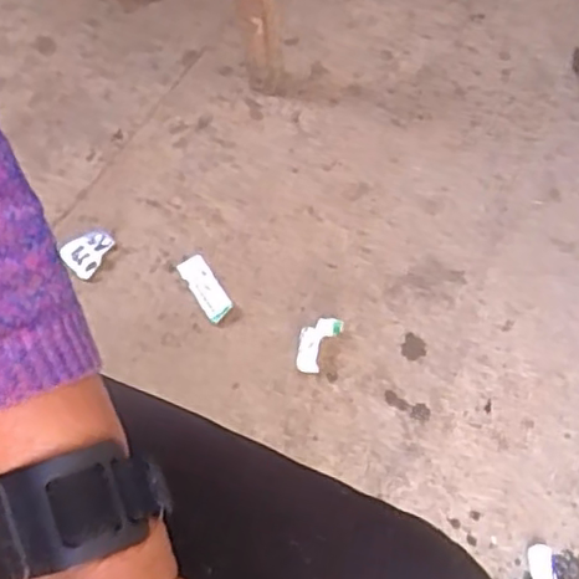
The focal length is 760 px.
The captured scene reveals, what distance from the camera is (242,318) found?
83.4 centimetres

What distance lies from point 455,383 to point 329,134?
1.167ft

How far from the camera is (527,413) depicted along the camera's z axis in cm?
75.4

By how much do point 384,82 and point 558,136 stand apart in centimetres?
22.8

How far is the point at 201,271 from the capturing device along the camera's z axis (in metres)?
0.859

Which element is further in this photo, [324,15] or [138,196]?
[324,15]

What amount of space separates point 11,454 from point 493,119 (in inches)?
32.40

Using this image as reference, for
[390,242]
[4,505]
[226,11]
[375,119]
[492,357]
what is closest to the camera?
[4,505]

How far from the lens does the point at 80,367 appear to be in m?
0.257

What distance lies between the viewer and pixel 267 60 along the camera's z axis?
3.058 ft

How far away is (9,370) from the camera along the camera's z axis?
0.798 ft

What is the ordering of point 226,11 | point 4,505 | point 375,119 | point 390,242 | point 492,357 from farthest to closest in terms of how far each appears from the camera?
point 226,11, point 375,119, point 390,242, point 492,357, point 4,505

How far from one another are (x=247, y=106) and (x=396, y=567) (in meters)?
0.750

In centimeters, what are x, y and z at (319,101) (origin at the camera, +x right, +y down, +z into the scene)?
(4.0, -23.7, 97.8)

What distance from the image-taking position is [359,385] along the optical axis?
2.574 feet

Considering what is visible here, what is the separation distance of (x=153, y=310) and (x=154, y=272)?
4.8 centimetres

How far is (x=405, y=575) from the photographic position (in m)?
0.307

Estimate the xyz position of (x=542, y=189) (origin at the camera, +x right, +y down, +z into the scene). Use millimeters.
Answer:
(296, -116, 884)

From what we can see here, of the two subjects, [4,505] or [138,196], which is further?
[138,196]

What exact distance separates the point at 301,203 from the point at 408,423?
29.4 centimetres

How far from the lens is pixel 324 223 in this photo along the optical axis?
0.887m

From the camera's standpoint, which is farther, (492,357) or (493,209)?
(493,209)

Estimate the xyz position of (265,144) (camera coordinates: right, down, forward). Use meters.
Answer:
(-0.029, -0.175, 0.940)
